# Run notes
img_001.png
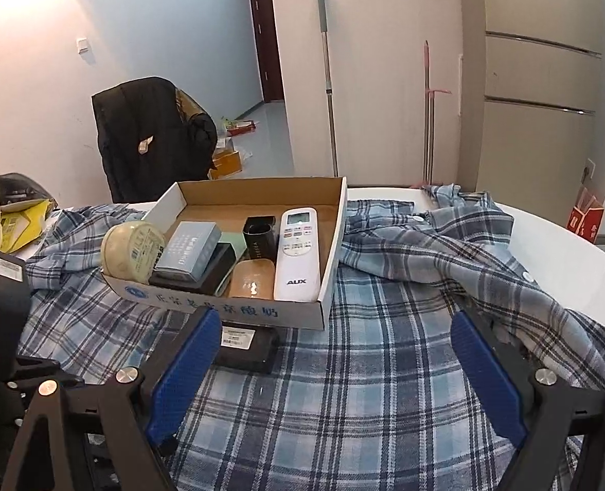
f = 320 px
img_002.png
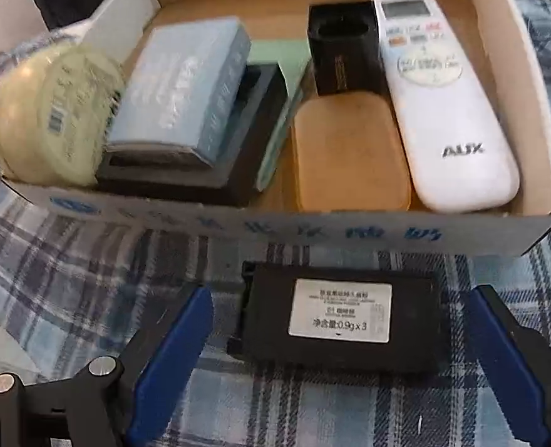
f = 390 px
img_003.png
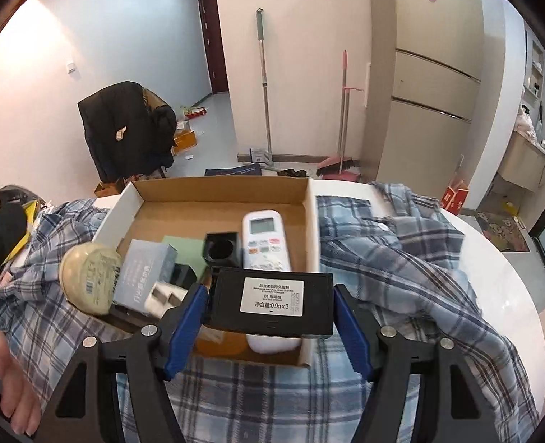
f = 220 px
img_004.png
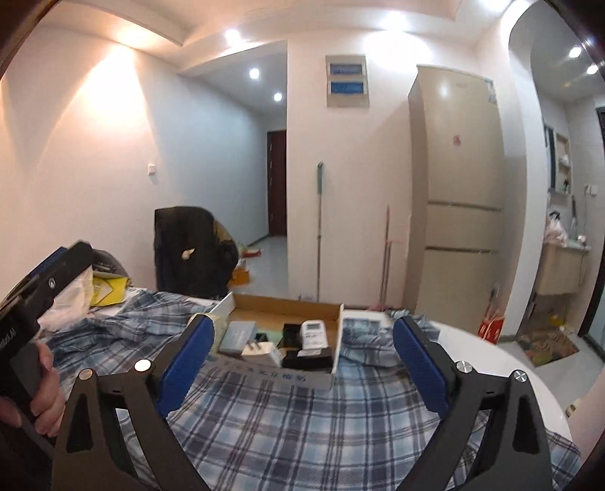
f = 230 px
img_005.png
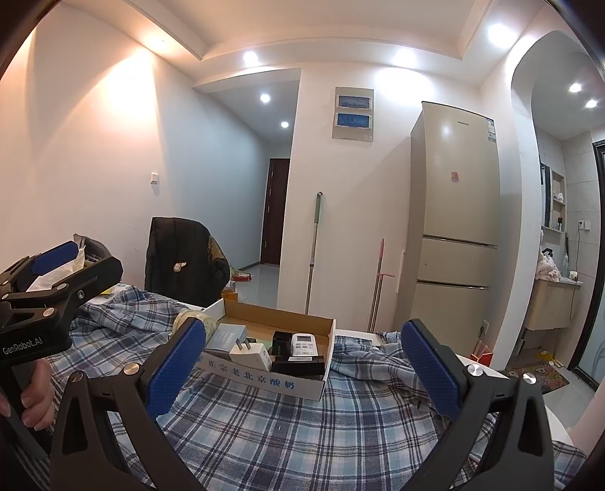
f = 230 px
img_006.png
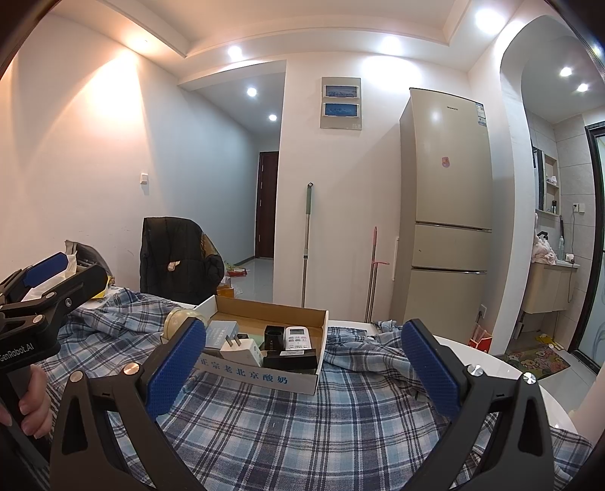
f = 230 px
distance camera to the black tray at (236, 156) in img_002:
0.136 m
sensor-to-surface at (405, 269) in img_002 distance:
0.137 m
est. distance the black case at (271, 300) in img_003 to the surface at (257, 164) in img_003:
1.655 m
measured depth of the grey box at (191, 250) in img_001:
0.293 m
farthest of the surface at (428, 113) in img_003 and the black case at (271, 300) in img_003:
The surface at (428, 113) in img_003
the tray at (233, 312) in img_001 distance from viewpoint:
0.266 m
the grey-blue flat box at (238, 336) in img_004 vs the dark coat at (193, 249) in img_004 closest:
The grey-blue flat box
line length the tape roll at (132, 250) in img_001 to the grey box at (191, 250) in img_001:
0.063 m
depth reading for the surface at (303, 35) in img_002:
0.204 m
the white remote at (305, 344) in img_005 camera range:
0.373 m
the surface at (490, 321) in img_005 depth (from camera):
1.238 m
